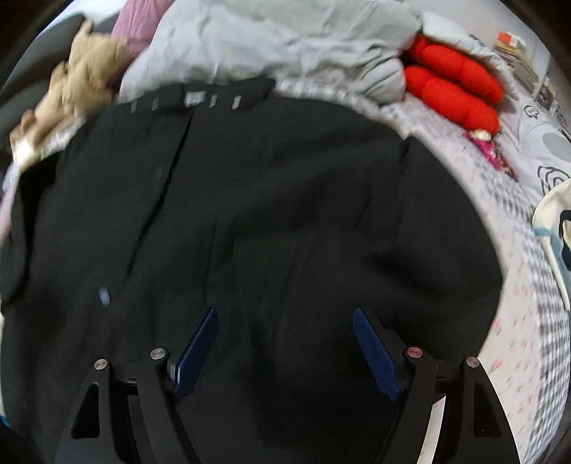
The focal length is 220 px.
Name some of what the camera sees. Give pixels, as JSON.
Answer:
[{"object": "checked bedsheet", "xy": [518, 321]}, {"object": "red cushion", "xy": [453, 82]}]

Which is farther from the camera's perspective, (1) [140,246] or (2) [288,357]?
(1) [140,246]

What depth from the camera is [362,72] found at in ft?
1.25

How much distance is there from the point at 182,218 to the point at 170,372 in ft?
0.58

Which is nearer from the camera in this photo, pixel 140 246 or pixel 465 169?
pixel 140 246

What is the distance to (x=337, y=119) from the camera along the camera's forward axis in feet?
0.78

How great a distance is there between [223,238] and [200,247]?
24 mm

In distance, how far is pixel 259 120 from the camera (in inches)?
9.78

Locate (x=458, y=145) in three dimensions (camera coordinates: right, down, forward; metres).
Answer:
(0.372, -0.223, 0.332)

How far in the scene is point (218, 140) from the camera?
0.24 m

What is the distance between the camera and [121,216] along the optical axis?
0.21 meters

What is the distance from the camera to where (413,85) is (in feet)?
1.38

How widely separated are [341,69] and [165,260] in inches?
20.49

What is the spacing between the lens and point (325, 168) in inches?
8.17

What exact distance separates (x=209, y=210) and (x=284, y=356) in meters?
0.15

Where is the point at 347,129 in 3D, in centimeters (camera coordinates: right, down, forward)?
(7.2, -14.2, 22.8)

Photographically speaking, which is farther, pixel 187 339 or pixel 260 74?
pixel 260 74

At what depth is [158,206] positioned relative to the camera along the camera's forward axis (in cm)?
21.8
